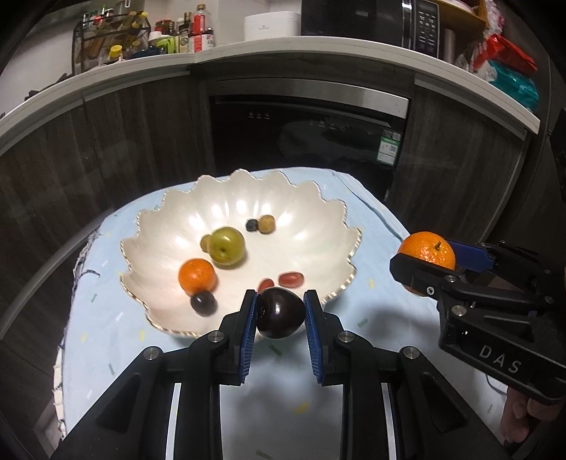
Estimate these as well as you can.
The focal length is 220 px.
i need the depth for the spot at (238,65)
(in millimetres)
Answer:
About 456 mm.
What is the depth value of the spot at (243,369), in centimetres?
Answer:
Depth: 6.7 cm.
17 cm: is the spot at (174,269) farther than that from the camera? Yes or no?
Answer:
Yes.
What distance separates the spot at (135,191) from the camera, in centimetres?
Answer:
It's roughly 52.7 cm from the lens.
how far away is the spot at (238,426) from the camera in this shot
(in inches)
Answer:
It's about 5.4 in away.
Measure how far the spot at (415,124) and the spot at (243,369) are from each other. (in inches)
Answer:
Close to 20.7 in.
